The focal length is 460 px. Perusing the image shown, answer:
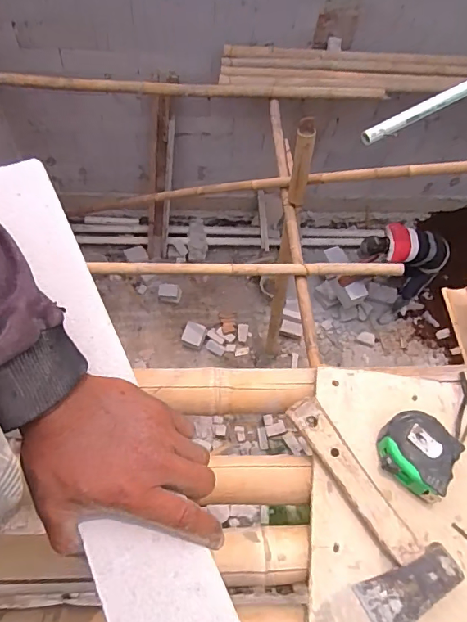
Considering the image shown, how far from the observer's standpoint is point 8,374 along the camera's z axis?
0.935ft

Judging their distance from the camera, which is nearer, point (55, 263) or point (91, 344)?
point (91, 344)

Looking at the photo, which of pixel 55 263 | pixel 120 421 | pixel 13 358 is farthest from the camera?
pixel 55 263

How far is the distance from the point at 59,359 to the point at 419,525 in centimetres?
41.9

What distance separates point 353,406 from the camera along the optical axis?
56.5 cm

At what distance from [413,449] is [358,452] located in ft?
0.201

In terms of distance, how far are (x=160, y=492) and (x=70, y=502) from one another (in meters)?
0.058

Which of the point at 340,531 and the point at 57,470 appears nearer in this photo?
the point at 57,470

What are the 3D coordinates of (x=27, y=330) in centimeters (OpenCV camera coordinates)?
(-12.8, 1.2, 28.2)

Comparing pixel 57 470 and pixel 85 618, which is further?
pixel 85 618

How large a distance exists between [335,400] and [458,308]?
28.3 cm

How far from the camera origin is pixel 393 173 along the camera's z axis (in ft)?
7.711

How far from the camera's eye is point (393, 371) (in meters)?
0.608

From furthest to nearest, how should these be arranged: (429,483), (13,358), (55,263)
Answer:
1. (429,483)
2. (55,263)
3. (13,358)

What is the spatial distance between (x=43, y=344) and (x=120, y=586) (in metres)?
0.162

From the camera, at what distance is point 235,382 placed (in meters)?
0.583

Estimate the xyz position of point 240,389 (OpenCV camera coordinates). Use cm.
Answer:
(0.8, 9.8, 57.9)

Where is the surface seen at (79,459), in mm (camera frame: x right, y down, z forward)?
(-99, 95, 292)

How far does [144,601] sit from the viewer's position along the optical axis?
0.289 metres

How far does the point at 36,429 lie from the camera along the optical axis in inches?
11.60

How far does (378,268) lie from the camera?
251.0 centimetres

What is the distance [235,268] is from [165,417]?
2.250m

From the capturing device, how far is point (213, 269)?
2.521 m
